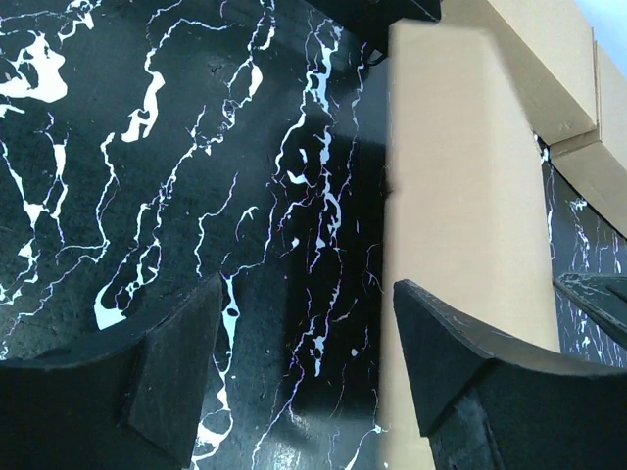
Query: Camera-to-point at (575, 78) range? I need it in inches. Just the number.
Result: 18.1
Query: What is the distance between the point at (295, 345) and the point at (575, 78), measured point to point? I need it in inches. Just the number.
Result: 18.6
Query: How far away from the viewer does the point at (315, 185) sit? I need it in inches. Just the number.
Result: 11.3
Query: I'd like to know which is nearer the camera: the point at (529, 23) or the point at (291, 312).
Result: point at (291, 312)
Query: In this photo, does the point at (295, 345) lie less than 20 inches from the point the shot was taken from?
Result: yes
